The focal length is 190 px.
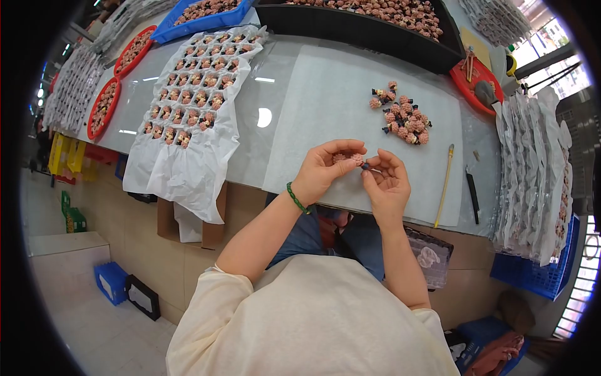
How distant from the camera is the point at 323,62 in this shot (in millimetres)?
348

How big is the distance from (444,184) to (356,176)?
18.8 centimetres

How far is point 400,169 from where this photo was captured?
26.3 centimetres

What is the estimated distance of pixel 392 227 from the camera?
27.4 centimetres

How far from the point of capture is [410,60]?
35.1 cm

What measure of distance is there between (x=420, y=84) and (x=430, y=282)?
999 mm

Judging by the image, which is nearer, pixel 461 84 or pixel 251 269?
pixel 251 269

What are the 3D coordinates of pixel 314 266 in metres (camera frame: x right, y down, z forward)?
(0.001, 0.139, 0.320)

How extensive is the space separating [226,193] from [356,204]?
35.47 inches

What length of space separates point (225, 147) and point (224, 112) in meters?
0.067

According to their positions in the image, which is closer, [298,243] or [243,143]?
[243,143]

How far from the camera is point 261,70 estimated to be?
34.4 centimetres

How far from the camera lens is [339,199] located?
0.326 m

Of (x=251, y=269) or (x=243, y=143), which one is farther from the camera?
(x=243, y=143)

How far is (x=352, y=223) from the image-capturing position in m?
0.547

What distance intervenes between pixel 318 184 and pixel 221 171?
0.160 metres

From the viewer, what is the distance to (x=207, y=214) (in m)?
0.300

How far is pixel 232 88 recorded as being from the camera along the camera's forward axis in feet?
0.968

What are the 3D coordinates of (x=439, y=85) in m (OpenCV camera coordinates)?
(0.307, -0.249, 0.347)

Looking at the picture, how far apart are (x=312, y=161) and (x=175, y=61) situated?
0.457 m

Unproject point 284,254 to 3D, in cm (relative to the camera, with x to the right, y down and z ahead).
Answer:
(-7.6, 17.1, 47.1)
